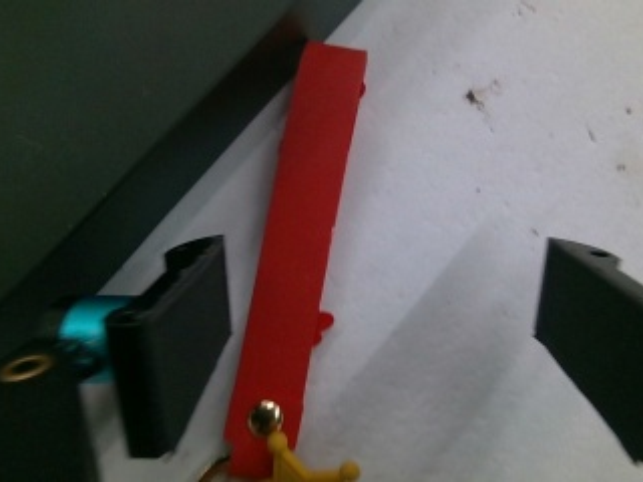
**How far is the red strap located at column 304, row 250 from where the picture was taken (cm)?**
11

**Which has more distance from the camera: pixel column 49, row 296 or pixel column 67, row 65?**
pixel column 67, row 65

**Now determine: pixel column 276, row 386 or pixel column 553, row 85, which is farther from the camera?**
pixel column 553, row 85

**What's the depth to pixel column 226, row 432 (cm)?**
10

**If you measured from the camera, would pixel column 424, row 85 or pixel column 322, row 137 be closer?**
pixel column 322, row 137

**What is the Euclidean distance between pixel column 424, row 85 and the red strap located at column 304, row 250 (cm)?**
6

